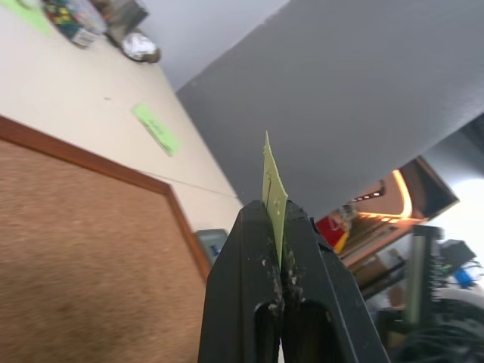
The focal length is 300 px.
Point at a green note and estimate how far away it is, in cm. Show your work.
Location: (150, 121)
Opposite edges: (136, 105), (176, 150)
Span in pixels = √((176 - 136)² + (150 - 105)²) = 60 px
Physical span ≈ 8.7 cm
Distance from the camera = focal length · physical span / span in pixels = 300 · 8.7 / 60 = 43.5 cm
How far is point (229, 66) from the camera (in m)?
0.818
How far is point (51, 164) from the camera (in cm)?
18.5
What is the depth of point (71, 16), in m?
0.349
